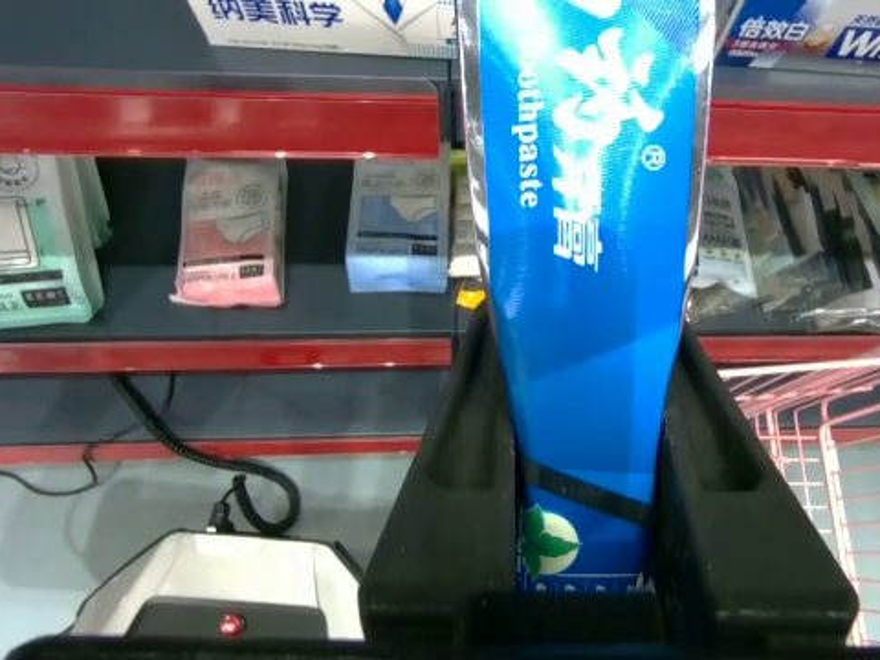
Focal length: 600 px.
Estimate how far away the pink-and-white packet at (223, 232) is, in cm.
70.1
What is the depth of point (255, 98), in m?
0.325
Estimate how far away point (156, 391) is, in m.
1.042
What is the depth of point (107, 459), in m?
1.060
